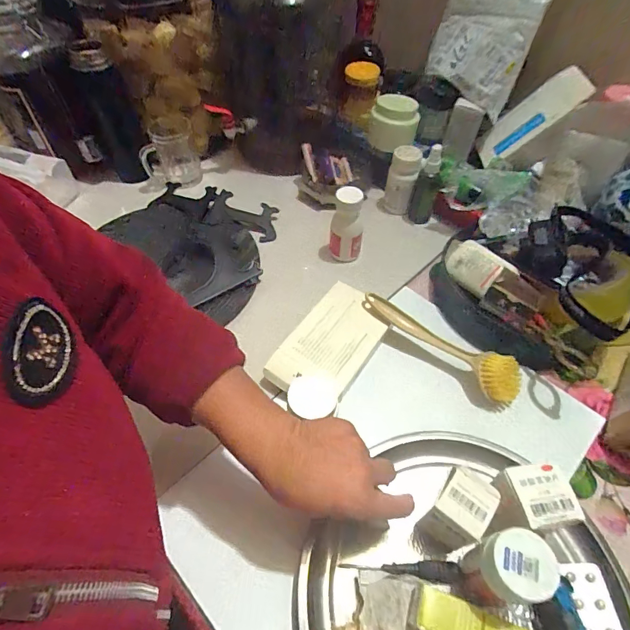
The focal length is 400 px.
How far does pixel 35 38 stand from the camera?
0.593 metres

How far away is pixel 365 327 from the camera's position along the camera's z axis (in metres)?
0.520

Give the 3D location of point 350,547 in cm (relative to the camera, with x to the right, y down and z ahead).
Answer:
(3.4, 22.3, 38.7)

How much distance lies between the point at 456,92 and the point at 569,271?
1.143ft

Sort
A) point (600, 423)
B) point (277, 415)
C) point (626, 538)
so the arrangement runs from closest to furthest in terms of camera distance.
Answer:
point (277, 415), point (626, 538), point (600, 423)

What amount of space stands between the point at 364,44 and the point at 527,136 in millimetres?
331

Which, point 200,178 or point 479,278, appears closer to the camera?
point 479,278

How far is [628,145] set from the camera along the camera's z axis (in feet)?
1.847

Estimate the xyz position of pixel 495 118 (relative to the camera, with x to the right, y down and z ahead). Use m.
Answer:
(0.305, -0.331, 0.680)

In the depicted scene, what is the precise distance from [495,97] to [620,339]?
423 millimetres

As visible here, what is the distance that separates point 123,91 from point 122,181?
15.2 centimetres

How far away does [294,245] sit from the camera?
2.164 ft

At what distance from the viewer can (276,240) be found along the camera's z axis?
650 mm

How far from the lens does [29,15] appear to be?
57.9cm

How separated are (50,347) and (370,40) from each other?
76.9 centimetres

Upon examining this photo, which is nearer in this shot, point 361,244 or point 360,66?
point 361,244

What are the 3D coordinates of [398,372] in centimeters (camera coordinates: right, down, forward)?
(10.9, 7.5, 52.6)

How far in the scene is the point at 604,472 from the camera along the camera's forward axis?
1.471 ft

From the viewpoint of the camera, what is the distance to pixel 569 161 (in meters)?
0.589

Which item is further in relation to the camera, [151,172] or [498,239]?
[151,172]

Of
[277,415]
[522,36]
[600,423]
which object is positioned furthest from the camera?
[522,36]

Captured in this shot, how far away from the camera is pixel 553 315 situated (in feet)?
1.571

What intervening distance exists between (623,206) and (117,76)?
755 mm
